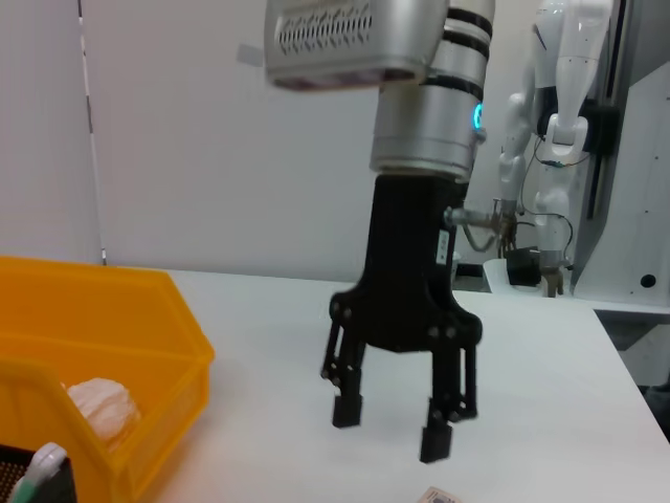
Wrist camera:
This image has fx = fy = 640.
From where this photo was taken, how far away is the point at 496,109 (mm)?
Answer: Somewhere near 2399 millimetres.
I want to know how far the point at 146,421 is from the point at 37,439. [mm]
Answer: 58 millimetres
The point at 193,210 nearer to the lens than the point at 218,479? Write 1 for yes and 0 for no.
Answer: 0
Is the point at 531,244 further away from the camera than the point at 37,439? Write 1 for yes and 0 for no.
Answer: 1
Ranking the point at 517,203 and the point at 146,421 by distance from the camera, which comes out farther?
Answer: It's the point at 517,203.
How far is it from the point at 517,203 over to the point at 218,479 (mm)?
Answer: Close to 2062 millimetres.
